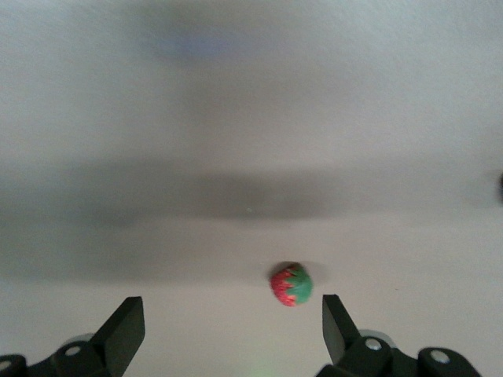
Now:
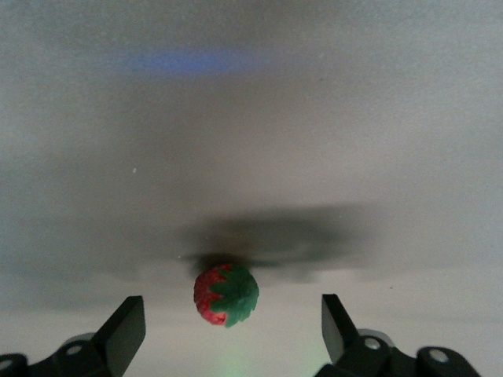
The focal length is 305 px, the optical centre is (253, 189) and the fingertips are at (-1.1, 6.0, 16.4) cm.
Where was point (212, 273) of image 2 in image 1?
[286, 272]
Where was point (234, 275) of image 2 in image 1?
[299, 273]
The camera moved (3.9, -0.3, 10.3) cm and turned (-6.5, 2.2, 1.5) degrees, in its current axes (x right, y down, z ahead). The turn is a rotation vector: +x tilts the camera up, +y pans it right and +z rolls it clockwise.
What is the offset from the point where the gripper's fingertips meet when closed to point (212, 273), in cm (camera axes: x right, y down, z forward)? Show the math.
Match in image 1: (286, 272)
Lens distortion: small
With the camera's turn undone = (286, 272) rotated by (6.5, -2.2, -1.5) degrees = (275, 235)
Disparity in x = 275 - 212 = 63 px
Pixels from centre = 275 - 253 = 22 px
Depth = (focal length * move right - pixels from centre * move ahead) / disparity = (305 * 3.9 - 22 * 10.3) / 63 = (1189.5 - 226.6) / 63 = 962.9 / 63 = 15.3 cm
Right of the camera = (x - centre x) * depth / focal length = (212 - 253) * 15.3 / 305 = -2.1 cm
Down from the camera = (y - centre y) * depth / focal length = (273 - 189) * 15.3 / 305 = 4.2 cm
From the fingertips = (right, down, depth) - fingertips = (-2.1, 4.2, 15.3) - (-1.1, 6.0, 16.4) = (-1.0, -1.8, -1.1) cm
Between the fingers? no
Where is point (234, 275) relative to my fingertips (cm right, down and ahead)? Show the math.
Match in image 1: (299, 273)
Lens distortion: small
With the camera's turn undone = (299, 273) rotated by (6.5, -2.2, -1.5) degrees = (288, 235)
Disparity in x = 288 - 234 = 54 px
Pixels from centre = 288 - 253 = 35 px
Depth = (focal length * move right - pixels from centre * move ahead) / disparity = (305 * 3.9 - 35 * 10.3) / 54 = (1189.5 - 360.5) / 54 = 829 / 54 = 15.4 cm
Right of the camera = (x - centre x) * depth / focal length = (234 - 253) * 15.4 / 305 = -1.0 cm
Down from the camera = (y - centre y) * depth / focal length = (275 - 189) * 15.4 / 305 = 4.3 cm
From the fingertips = (right, down, depth) - fingertips = (-1.0, 4.3, 15.4) - (-1.1, 6.0, 16.4) = (0.1, -1.7, -1.0) cm
Between the fingers? maybe
